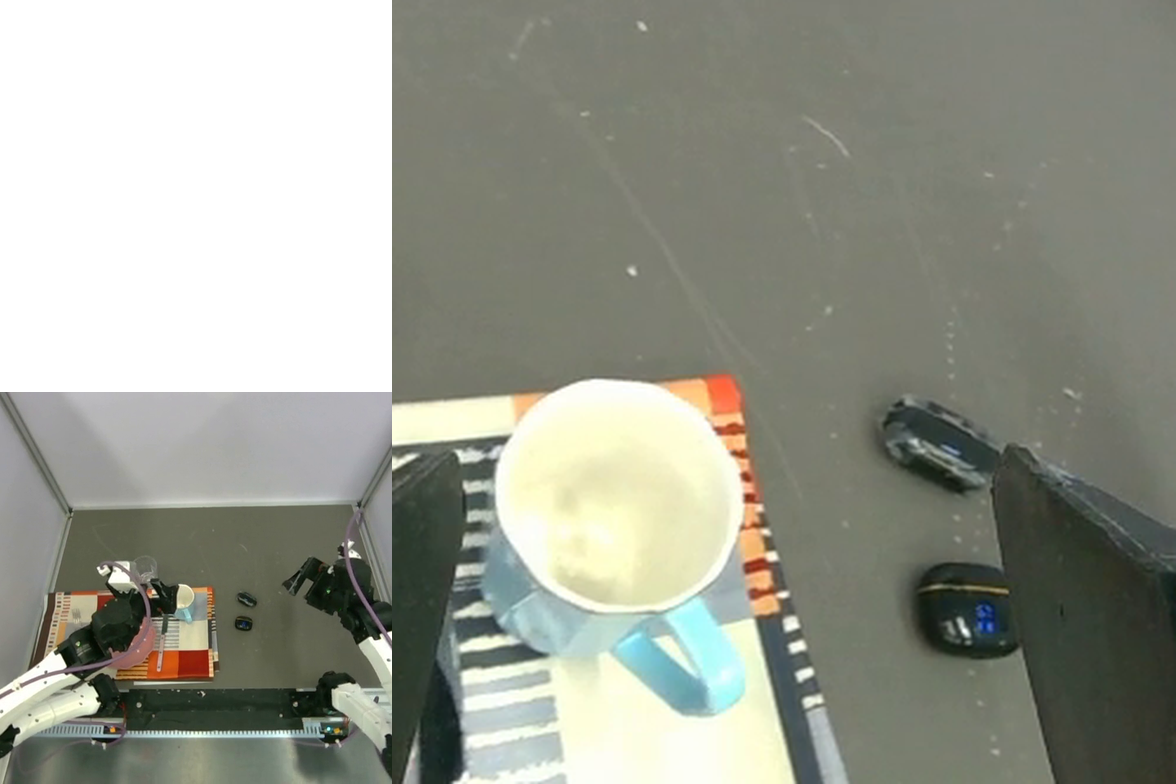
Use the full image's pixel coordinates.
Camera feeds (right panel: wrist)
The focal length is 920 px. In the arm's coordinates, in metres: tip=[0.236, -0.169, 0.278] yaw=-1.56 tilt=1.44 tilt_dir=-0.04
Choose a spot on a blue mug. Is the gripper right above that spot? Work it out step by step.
Blue mug: pixel (616, 509)
Going straight down, the gripper lands at: (499, 741)
Offset right in the picture ≈ 0.028 m
Offset up in the picture ≈ 0.078 m
Picture right, in the arm's axes = (cos(yaw), sin(yaw)) = (cos(-1.56), sin(-1.56)) = (0.011, -1.000)
Picture up, in the arm's axes = (-sin(yaw), cos(yaw)) = (1.000, 0.011)
Move = offset right × picture right + offset up × picture up = 0.028 × (0.011, -1.000) + 0.078 × (1.000, 0.011) = (0.078, -0.027) m
Goal = tip + move = (0.236, -0.169) + (0.078, -0.027) = (0.314, -0.196) m
Length of the move = √(0.078² + (-0.027)²) = 0.083 m
Lined up (within 0.02 m)? 0.083 ≥ 0.02, so no
